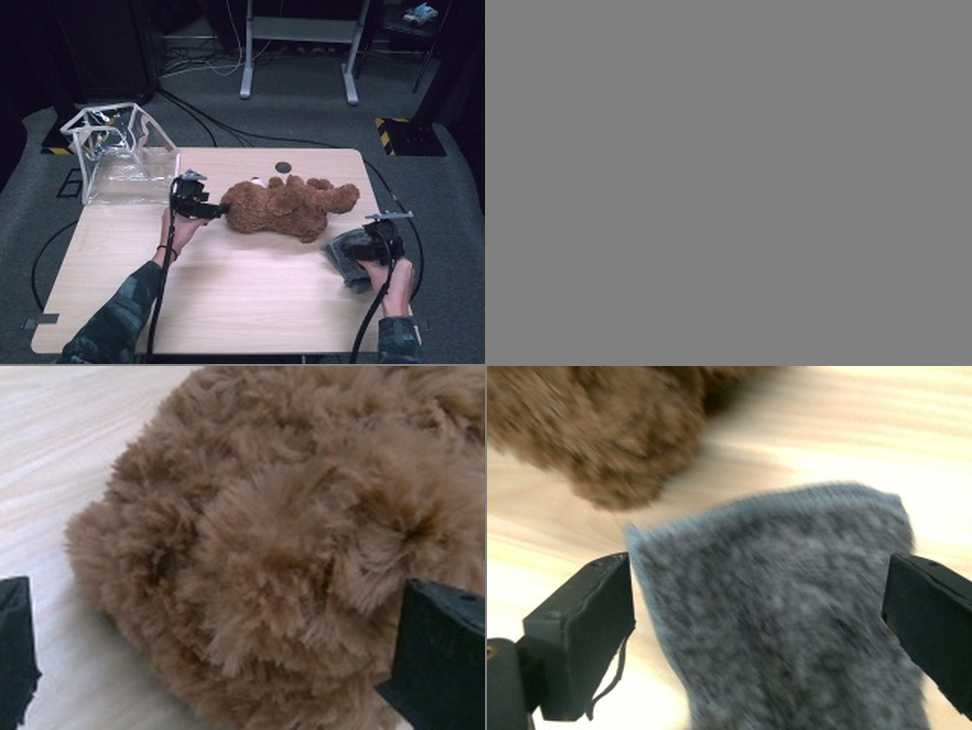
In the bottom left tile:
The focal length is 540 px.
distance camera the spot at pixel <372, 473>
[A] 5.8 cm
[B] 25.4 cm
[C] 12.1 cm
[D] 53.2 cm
C

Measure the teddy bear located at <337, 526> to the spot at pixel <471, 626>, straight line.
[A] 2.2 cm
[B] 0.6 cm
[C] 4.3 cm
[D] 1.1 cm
C

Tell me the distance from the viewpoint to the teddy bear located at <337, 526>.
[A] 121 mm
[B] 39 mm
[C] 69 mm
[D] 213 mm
A

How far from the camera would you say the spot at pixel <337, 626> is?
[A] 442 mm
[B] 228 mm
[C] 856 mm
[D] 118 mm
D

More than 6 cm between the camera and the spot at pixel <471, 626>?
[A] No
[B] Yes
B

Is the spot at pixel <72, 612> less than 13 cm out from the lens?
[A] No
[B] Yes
A

